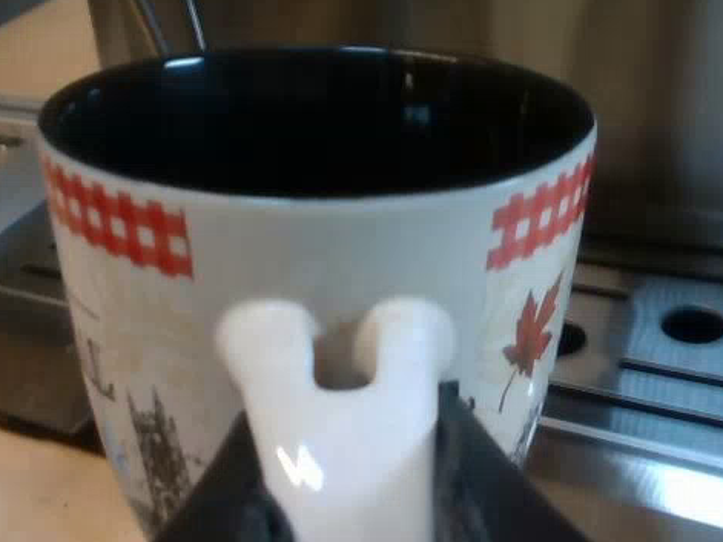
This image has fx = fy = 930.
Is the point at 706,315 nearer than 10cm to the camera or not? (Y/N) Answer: N
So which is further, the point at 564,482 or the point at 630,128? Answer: the point at 630,128
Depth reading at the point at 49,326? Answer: 34.4cm, roughly.
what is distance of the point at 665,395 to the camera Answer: 26.8cm from the camera.
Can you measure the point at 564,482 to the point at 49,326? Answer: It's about 19.6cm.
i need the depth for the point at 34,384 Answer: About 34.5cm.
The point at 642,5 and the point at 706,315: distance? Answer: My estimate is 10.4cm.
